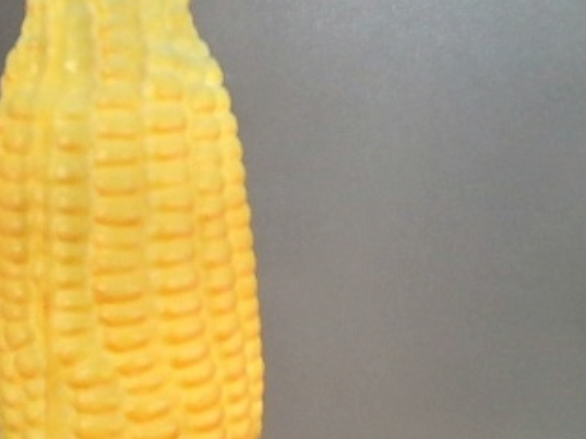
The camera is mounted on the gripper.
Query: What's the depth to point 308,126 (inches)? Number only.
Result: 11.8
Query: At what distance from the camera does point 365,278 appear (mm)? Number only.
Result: 324
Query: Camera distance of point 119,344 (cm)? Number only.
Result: 10.8
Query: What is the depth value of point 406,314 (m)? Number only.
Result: 0.332
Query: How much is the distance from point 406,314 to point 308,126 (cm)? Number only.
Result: 9.6
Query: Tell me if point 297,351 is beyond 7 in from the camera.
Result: yes
